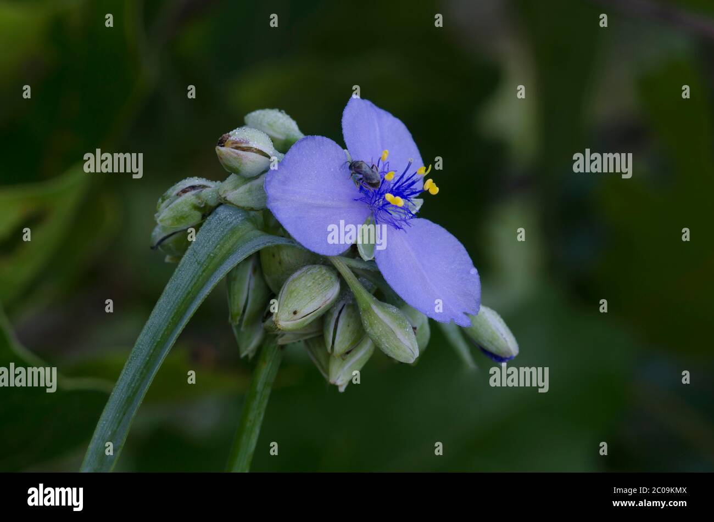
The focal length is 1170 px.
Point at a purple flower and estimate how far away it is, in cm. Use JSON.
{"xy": [389, 205], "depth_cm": 17.0}
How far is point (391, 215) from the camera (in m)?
0.168
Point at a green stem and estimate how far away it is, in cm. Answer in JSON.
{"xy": [256, 407], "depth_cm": 15.3}
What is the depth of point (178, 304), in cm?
13.8
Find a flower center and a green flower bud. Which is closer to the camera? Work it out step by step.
Flower center: at (396, 192), depth ~ 17.3 cm
Green flower bud: at (382, 320), depth ~ 15.2 cm
Compare the depths: 15.2 < 17.3
Closer to the camera: green flower bud
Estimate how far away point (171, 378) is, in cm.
21.8
